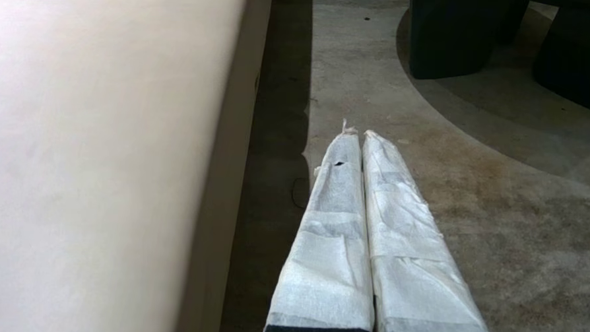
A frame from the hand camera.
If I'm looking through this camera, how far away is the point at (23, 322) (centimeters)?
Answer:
About 33.2 cm from the camera.
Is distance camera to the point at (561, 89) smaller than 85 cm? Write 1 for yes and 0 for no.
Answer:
0
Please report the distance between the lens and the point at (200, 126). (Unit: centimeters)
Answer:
It's roughly 48.7 cm from the lens.
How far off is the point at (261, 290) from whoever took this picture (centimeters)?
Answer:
About 80.6 cm from the camera.
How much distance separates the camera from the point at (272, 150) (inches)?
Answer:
41.4 in, roughly.
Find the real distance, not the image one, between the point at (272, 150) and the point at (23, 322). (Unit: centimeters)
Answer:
Roughly 75.2 cm in a straight line.
